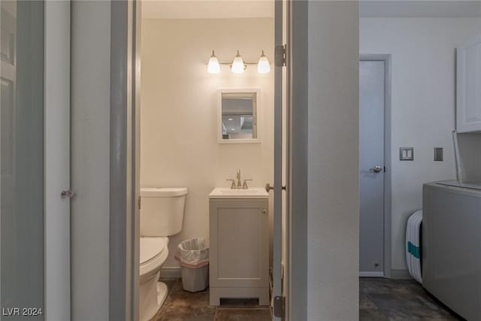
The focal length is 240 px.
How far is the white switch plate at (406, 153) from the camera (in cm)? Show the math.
Edges: (399, 154), (413, 154)
Real size ≈ 13.2 cm
Size in pixels = 413 - 399 = 14 px
Distance from the camera = focal length * real size / size in pixels = 240 * 13.2 / 14 = 226.3 cm
